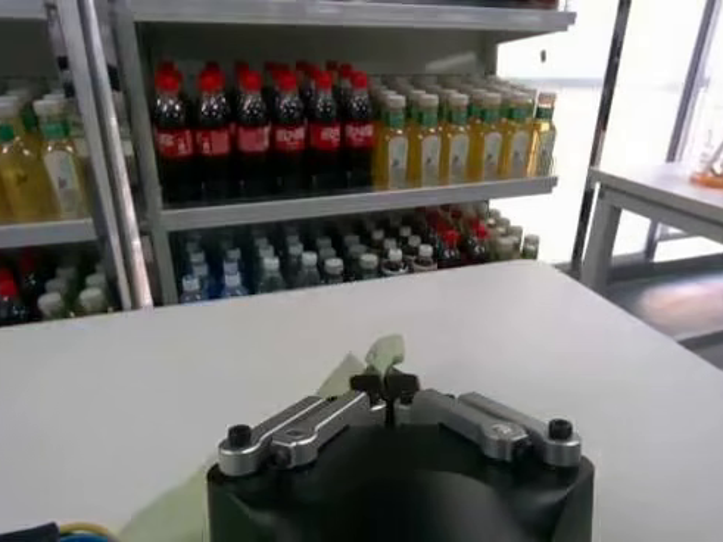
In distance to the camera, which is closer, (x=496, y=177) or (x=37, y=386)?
(x=37, y=386)

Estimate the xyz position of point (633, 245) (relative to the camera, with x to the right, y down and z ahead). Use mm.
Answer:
(1298, -122, 2277)

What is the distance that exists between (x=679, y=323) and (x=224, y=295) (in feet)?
6.05

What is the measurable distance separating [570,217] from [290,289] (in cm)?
139.0

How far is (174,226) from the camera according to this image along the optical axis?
36.41 inches

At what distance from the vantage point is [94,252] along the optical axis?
111.4 centimetres

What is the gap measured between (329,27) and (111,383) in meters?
1.11

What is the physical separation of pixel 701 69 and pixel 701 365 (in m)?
2.18

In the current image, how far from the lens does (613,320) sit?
1.420 ft

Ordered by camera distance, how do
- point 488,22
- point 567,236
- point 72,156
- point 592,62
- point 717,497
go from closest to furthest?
point 717,497 < point 72,156 < point 488,22 < point 592,62 < point 567,236

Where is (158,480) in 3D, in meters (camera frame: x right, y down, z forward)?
(-0.114, 0.118, 0.271)

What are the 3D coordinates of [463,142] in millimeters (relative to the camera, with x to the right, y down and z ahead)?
(224, -283, 1069)

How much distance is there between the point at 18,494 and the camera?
0.862ft

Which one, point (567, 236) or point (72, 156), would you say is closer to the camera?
point (72, 156)

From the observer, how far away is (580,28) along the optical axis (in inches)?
66.53

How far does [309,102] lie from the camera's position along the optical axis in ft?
3.15

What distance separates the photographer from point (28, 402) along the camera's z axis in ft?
1.07

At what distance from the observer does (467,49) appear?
54.22 inches

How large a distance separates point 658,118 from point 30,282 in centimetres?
232.9

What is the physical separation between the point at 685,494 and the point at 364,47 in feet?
4.08

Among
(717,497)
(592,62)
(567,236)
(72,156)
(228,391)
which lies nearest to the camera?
(717,497)

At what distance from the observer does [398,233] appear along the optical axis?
4.131 ft
